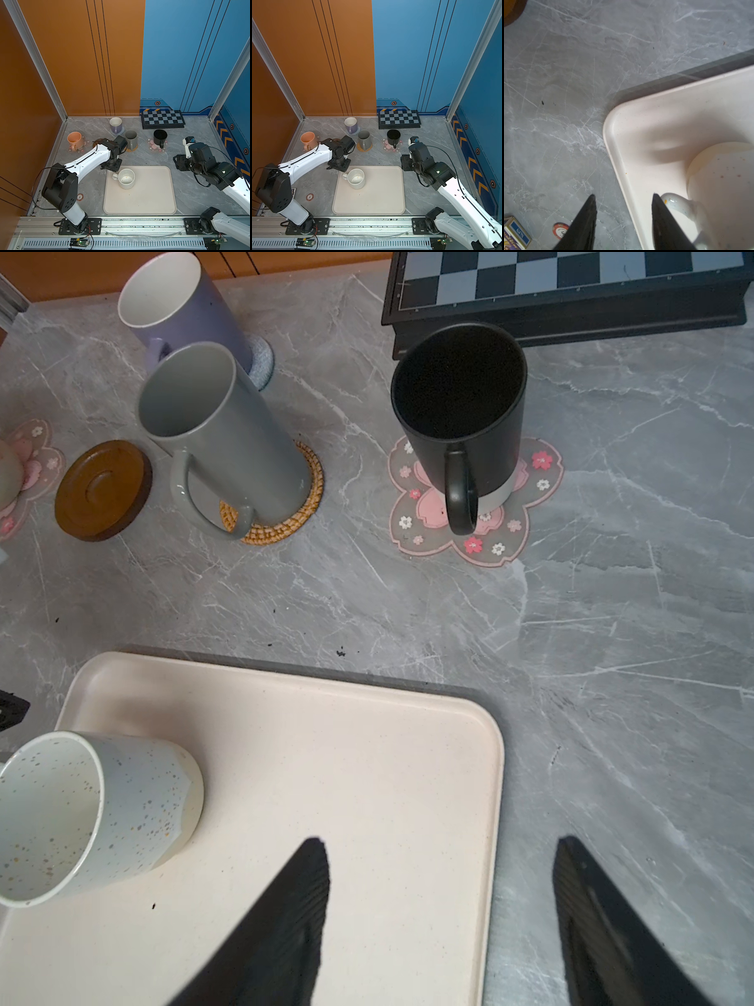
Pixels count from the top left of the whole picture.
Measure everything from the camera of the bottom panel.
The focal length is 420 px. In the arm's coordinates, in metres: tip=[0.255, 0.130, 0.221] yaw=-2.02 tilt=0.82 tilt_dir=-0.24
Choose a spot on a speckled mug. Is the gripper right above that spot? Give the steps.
Speckled mug: pixel (124, 800)
Where the gripper would land: (503, 800)
Offset right in the picture ≈ -0.220 m
Offset up in the picture ≈ 0.004 m
Picture right, in the arm's axes = (cos(yaw), sin(yaw)) = (cos(-2.02), sin(-2.02)) = (-0.434, -0.901)
Picture up, in the arm's axes = (-sin(yaw), cos(yaw)) = (0.901, -0.434)
Move = offset right × picture right + offset up × picture up = -0.220 × (-0.434, -0.901) + 0.004 × (0.901, -0.434) = (0.099, 0.196) m
Goal = tip + move = (0.255, 0.130) + (0.099, 0.196) = (0.354, 0.326) m
Distance to move = √(0.099² + 0.196²) = 0.220 m
Lined up (within 0.02 m)? 0.220 ≥ 0.02, so no
